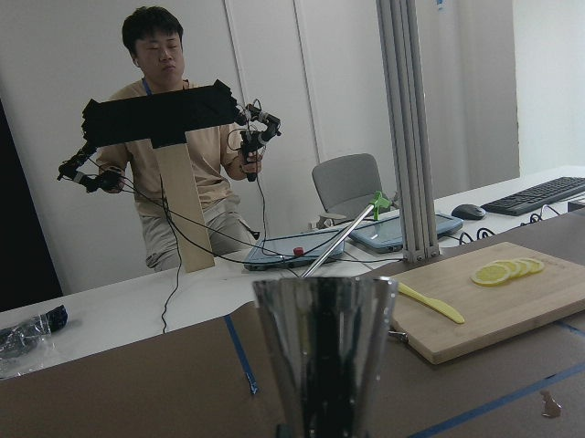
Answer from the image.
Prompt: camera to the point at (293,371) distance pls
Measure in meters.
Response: 0.12 metres.

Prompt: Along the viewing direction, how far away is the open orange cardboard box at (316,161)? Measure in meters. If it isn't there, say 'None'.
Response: None

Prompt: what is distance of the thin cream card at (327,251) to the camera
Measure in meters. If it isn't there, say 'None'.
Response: None

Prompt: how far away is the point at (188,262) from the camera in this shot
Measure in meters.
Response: 1.33 metres.

